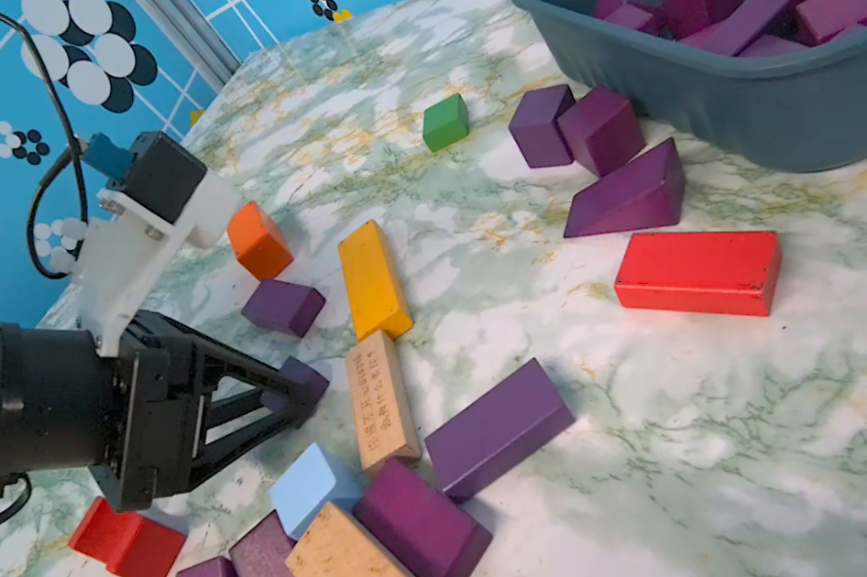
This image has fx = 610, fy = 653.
width of the red block near x=700, y=273:
3.2 centimetres
width of the purple brick near x=517, y=418:
3.0 centimetres
the red block near x=700, y=273 / the purple brick near x=517, y=418 distance:
9.0 centimetres
